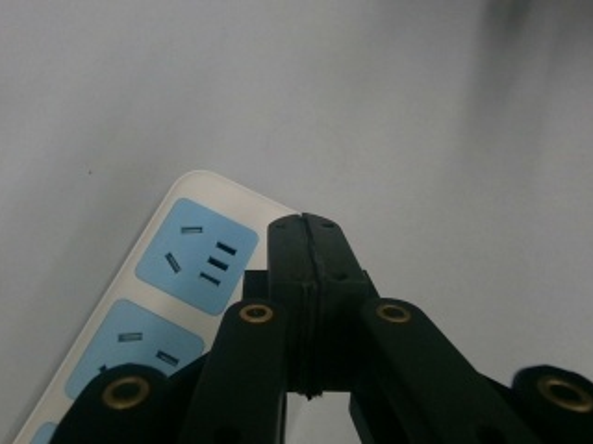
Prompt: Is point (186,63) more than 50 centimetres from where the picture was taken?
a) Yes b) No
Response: b

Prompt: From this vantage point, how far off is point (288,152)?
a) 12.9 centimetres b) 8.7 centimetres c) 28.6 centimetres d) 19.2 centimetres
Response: d

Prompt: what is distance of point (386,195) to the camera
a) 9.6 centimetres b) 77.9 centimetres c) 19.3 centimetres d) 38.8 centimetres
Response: c

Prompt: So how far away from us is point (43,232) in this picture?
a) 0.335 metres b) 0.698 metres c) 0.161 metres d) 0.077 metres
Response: c

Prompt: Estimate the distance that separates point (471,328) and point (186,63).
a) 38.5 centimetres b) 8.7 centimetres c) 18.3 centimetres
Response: c

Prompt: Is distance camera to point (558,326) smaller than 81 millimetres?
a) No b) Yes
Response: a

